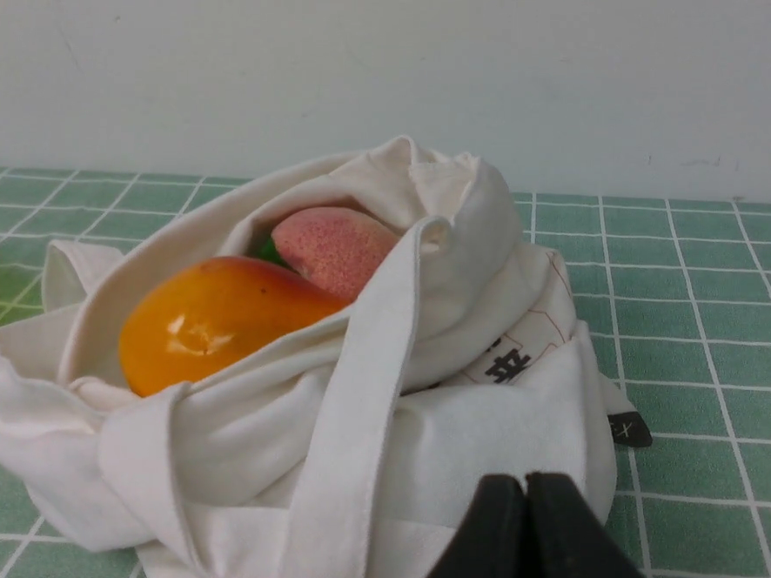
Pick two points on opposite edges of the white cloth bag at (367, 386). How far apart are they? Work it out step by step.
Actual size ≈ 21.8 cm
Endpoints: (28, 491), (581, 321)
Apparent size = sqrt((581 - 28)^2 + (491 - 321)^2) = 579 px
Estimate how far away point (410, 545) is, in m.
0.23
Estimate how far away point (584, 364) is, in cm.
30.8
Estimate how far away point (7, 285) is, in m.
0.47
